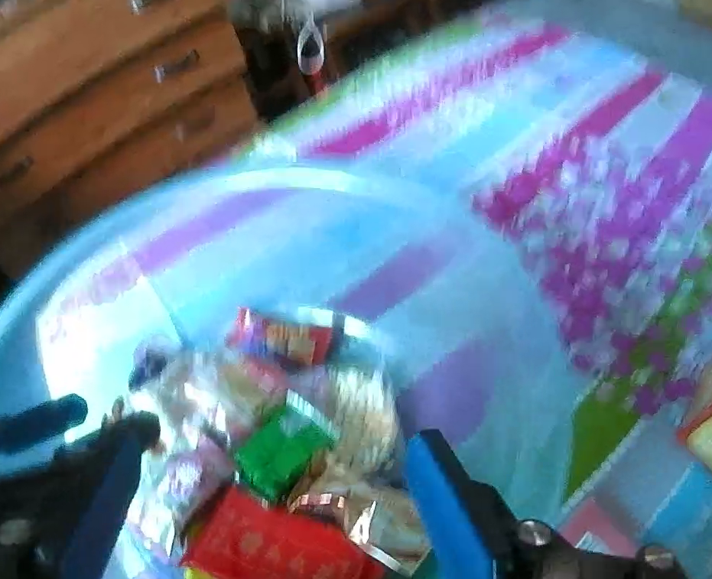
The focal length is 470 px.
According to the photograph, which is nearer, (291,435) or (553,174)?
(291,435)

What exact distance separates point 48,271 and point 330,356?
220 mm

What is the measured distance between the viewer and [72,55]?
71.3cm

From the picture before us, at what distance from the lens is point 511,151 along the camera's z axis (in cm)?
48.4

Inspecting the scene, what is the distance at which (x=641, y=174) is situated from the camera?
0.442 meters

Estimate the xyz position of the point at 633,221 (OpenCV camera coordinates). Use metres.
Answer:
(0.276, -0.070, 0.401)

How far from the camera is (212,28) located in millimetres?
920

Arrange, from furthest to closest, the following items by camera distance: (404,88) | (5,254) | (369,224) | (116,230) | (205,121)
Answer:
(205,121) → (5,254) → (404,88) → (369,224) → (116,230)

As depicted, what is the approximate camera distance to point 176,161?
1108 mm

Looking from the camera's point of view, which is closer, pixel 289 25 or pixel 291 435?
pixel 291 435

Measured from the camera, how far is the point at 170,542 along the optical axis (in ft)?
0.750

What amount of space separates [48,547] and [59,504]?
1.5cm

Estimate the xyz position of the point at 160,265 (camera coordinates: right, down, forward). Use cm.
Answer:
(-19.3, -2.6, 44.1)

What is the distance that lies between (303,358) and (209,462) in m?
0.104

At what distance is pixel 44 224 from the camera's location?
925 millimetres

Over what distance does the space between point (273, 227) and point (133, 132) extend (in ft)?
2.437

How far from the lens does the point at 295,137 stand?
569 millimetres

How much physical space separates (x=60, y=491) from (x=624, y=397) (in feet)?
1.117

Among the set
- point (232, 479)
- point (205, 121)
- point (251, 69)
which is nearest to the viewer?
point (232, 479)

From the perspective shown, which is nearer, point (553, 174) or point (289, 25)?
point (553, 174)

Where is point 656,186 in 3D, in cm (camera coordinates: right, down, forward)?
(33.2, -11.5, 42.7)

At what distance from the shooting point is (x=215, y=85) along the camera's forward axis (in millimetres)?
1062

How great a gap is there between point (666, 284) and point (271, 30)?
115.4 centimetres
